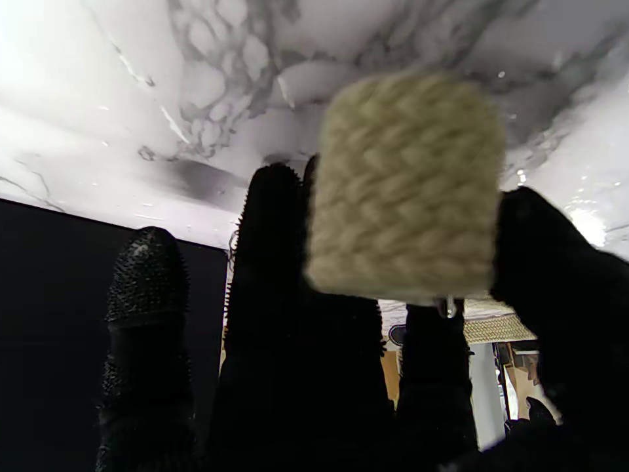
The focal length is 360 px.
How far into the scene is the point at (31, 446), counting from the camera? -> 124 mm
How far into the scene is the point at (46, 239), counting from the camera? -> 142 mm
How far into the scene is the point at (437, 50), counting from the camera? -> 71 mm
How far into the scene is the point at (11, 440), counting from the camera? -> 121 mm
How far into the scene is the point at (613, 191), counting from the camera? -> 129 mm
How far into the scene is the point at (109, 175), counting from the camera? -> 120 mm
